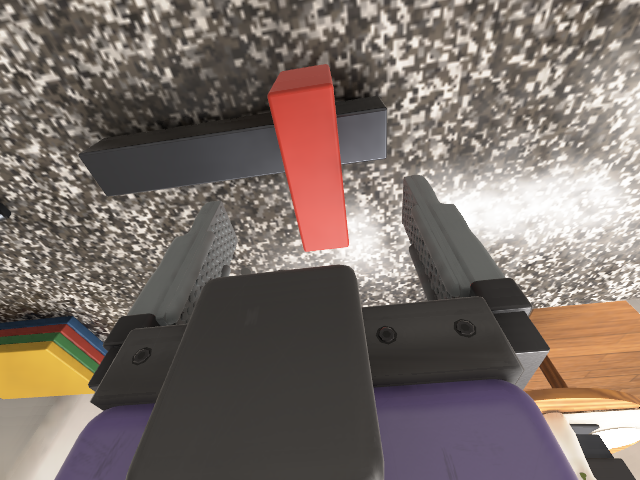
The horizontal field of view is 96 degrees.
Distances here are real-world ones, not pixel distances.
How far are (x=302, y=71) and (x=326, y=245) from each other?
0.331ft

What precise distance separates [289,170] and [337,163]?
1.00 inches

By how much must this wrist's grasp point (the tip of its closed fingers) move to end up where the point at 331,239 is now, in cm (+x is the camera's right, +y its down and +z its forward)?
(1.0, 1.6, 2.3)

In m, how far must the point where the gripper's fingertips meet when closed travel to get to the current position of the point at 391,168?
0.121

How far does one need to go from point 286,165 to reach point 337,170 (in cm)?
2.7

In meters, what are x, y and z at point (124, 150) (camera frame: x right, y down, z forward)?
(-0.138, -0.063, 0.202)

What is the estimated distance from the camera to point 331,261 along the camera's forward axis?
12.54 inches

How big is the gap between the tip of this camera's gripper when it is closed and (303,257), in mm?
161

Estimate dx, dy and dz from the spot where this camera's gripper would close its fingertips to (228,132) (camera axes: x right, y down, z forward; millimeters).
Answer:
(-59, -57, 38)

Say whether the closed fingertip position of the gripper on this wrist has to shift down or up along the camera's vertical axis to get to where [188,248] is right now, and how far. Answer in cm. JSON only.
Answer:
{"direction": "down", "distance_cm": 2.0}

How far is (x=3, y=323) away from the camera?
381 millimetres

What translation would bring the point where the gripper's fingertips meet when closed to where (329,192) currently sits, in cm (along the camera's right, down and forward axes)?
(0.8, -1.0, 0.1)

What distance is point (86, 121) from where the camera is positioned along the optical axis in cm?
22.2

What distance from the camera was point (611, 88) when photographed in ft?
0.691

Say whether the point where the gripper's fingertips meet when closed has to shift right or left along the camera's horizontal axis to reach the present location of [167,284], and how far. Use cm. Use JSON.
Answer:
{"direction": "left", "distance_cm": 5.3}

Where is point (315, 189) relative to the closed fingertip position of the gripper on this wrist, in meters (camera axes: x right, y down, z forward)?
(0.001, -0.012, 0.000)

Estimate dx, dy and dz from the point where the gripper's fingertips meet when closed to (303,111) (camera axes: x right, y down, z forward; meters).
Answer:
(-0.004, -0.043, -0.025)

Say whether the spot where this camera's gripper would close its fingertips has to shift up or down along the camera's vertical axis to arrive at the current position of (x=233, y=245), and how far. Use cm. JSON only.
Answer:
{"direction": "down", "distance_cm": 1.9}

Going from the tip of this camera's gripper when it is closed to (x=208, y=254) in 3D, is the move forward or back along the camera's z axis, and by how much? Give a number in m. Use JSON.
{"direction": "back", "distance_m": 0.027}

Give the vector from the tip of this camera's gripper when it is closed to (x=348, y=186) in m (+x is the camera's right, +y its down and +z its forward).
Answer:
(0.029, -0.032, 0.102)
